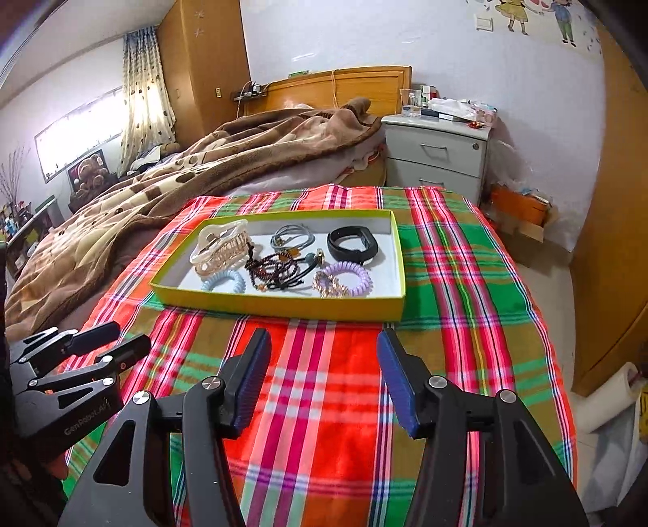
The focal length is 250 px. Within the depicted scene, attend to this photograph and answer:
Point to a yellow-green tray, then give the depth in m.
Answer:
(279,306), 0.220 m

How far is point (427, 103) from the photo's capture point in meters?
0.824

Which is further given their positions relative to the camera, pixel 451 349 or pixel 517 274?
pixel 517 274

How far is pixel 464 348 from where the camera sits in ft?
0.600

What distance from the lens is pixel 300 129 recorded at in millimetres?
1037

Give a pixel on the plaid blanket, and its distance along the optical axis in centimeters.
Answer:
(344,365), 19.1 centimeters

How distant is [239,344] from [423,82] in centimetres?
145.6

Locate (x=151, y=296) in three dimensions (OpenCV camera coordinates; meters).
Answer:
(-0.231, 0.032, 0.279)

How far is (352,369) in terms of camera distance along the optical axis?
0.615 feet

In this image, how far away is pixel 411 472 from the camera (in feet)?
0.382

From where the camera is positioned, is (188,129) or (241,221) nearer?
(241,221)

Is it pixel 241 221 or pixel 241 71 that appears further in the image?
pixel 241 71

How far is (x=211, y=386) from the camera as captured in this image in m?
0.072

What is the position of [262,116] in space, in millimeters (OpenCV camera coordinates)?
(-360, -940, 1263)

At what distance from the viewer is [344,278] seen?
264mm

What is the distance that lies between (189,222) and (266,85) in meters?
1.761

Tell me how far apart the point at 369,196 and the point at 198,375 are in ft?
1.160

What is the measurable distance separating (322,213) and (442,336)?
8.37 inches

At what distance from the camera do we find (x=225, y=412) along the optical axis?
2.57 inches
